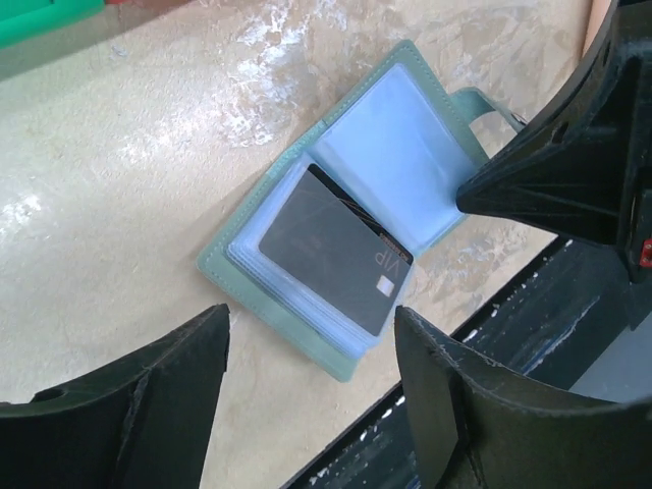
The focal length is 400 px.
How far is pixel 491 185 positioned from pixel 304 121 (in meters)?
0.101

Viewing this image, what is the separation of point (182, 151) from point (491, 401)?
0.171m

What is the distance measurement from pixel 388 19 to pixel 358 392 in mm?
221

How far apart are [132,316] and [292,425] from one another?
110mm

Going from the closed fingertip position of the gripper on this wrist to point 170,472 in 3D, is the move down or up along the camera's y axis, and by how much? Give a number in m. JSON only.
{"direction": "down", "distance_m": 0.027}

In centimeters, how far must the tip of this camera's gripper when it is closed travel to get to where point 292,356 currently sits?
8.6

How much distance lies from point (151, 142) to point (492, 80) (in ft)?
0.697

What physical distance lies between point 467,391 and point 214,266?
5.61 inches

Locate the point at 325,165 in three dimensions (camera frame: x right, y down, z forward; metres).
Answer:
(-0.004, -0.043, 0.207)

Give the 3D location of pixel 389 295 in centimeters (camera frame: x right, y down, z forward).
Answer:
(3.2, 2.7, 22.3)

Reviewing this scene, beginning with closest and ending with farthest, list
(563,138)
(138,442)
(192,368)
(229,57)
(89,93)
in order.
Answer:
1. (138,442)
2. (192,368)
3. (563,138)
4. (89,93)
5. (229,57)

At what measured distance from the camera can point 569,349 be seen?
0.321 meters

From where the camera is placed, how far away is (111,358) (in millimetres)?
185

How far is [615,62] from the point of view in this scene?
4.56 inches

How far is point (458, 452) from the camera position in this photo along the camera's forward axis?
7.5 centimetres

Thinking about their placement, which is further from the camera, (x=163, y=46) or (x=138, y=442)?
(x=163, y=46)

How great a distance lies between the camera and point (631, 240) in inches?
6.26

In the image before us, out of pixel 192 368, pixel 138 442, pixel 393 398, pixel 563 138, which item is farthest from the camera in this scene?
pixel 393 398

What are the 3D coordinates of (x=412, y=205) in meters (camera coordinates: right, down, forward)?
(0.045, -0.024, 0.225)

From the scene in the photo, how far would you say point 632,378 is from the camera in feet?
1.204

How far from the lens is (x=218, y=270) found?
0.190 metres

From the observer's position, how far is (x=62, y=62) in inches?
6.38

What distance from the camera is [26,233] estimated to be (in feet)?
0.542

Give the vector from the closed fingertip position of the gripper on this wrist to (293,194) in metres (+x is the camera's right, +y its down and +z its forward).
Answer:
(-0.011, -0.051, 0.048)

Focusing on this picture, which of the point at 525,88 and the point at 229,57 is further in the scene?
the point at 525,88

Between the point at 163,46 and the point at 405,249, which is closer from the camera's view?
the point at 163,46

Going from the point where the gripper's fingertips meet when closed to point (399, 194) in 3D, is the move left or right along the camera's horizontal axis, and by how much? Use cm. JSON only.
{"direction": "right", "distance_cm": 4.6}
